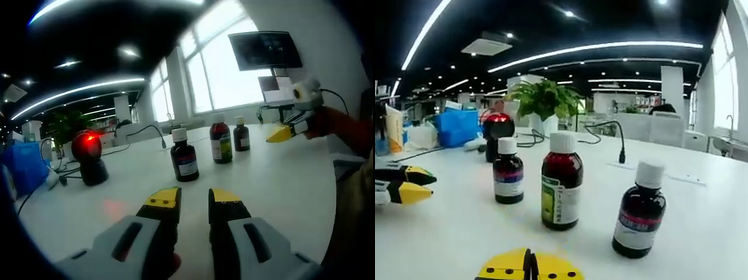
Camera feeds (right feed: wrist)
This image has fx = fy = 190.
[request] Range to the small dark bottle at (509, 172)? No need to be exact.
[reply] 27 centimetres from the camera.
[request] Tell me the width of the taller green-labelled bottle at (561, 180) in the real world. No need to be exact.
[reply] Around 4 centimetres across.
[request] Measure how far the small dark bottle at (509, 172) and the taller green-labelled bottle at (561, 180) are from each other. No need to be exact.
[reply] It comes to 10 centimetres.
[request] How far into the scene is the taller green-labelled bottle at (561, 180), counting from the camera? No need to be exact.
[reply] Depth: 20 centimetres.
